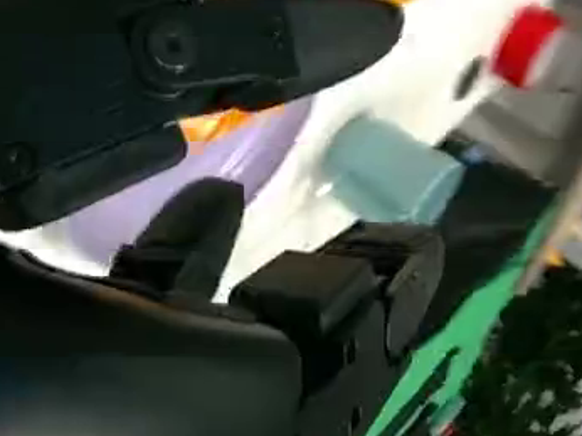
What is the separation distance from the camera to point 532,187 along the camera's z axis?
118.2cm

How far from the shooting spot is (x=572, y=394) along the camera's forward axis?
346.7 cm

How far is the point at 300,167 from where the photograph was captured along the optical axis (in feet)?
1.755

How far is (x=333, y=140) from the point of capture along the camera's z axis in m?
0.555

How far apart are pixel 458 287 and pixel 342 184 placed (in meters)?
0.545

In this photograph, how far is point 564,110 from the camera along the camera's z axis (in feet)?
6.527

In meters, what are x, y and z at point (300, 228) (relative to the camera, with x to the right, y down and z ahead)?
(0.009, 0.009, 0.604)

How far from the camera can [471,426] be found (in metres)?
3.472

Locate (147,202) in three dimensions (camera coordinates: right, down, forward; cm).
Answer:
(-8.3, -0.9, 38.5)

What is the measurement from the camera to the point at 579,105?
77.05 inches

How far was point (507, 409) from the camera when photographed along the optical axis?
3.439 metres

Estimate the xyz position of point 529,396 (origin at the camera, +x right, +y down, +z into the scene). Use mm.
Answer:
(1257, 943, 3453)

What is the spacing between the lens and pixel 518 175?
1.195 metres
